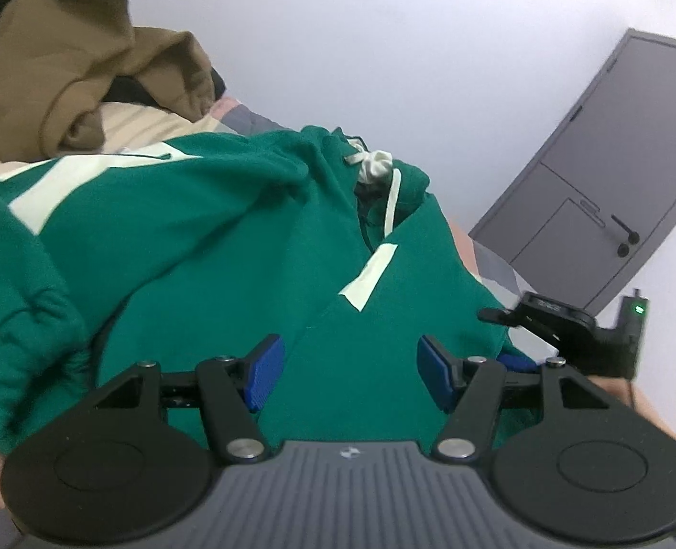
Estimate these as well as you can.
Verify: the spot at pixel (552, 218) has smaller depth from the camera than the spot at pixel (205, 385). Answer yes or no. no
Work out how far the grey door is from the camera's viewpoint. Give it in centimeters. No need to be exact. ~114 cm
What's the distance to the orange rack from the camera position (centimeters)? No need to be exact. The camera can't see the orange rack from here.
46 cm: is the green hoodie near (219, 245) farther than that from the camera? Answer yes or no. no
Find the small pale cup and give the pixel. This image doesn't seem to have a small pale cup in it.
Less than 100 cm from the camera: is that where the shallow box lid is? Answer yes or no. I can't see the shallow box lid here.
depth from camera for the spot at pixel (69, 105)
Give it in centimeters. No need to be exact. ~24 cm
